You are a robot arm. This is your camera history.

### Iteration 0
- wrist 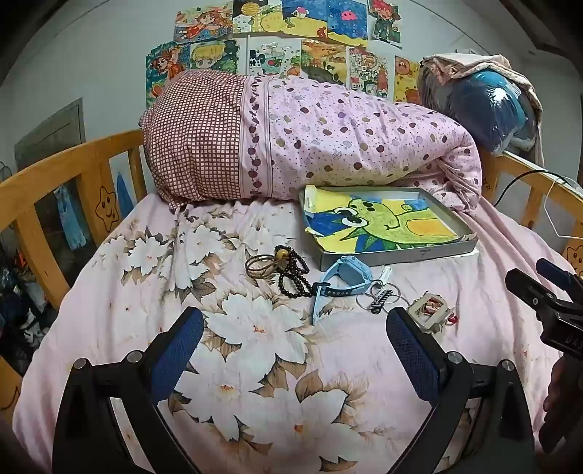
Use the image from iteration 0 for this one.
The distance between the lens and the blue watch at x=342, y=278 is 31.0 cm.
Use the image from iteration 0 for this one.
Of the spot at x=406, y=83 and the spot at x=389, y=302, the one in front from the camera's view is the spot at x=389, y=302.

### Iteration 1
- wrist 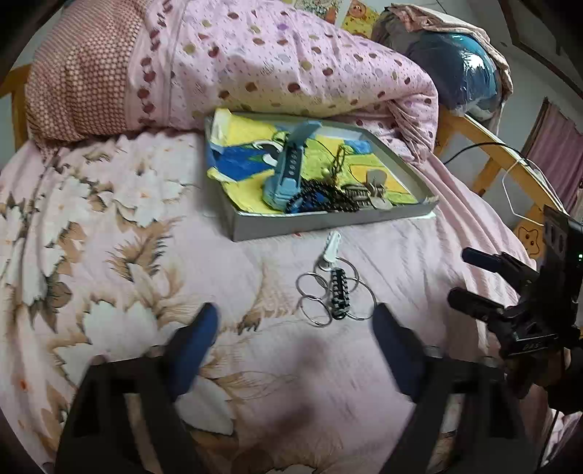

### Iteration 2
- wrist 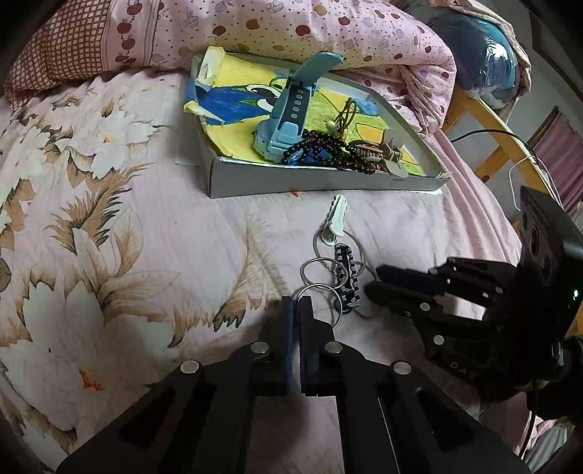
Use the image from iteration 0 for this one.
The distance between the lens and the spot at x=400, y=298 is 27.8 cm.
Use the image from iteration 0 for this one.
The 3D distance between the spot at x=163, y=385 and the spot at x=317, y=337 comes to 18.8 cm.
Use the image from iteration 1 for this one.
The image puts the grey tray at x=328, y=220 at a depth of 22.6 cm.
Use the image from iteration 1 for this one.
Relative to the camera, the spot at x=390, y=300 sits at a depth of 19.9 cm.
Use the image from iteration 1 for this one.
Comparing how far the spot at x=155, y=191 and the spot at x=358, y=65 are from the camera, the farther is the spot at x=358, y=65.
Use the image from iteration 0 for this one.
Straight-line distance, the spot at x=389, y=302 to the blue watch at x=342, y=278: 7.4 cm.
